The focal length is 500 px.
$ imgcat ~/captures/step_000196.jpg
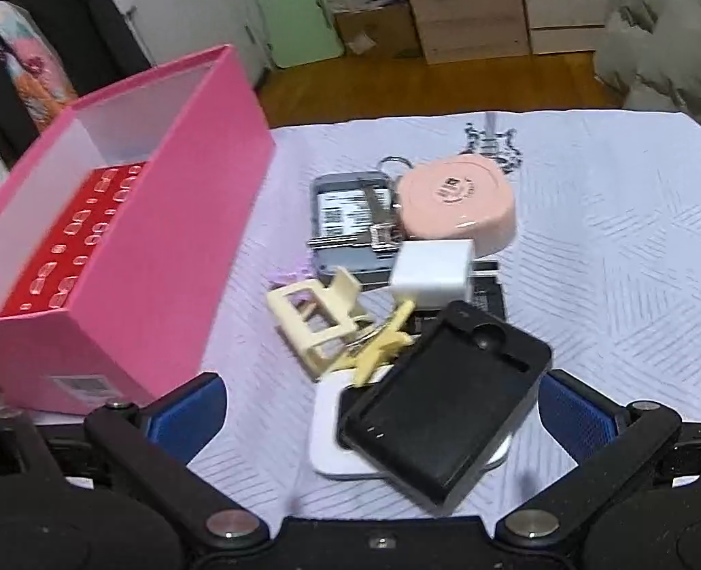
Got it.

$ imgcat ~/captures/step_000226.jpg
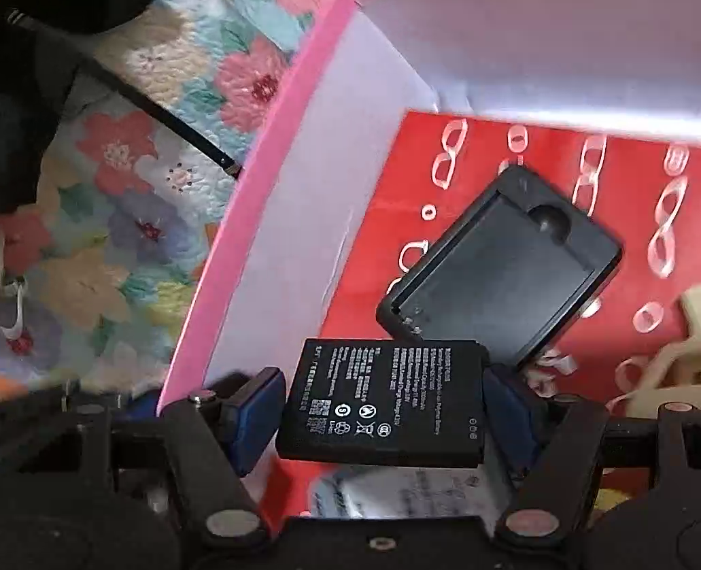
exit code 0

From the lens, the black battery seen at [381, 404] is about thirteen centimetres away.
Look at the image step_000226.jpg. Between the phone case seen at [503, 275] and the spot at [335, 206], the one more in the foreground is the phone case seen at [503, 275].
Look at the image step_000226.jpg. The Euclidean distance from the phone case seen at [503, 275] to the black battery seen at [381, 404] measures nine centimetres.
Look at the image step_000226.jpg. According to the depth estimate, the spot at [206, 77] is seventy centimetres from the camera.
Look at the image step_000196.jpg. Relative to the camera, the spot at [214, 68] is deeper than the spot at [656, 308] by eleven centimetres.
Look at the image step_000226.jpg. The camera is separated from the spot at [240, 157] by eighty-one centimetres.
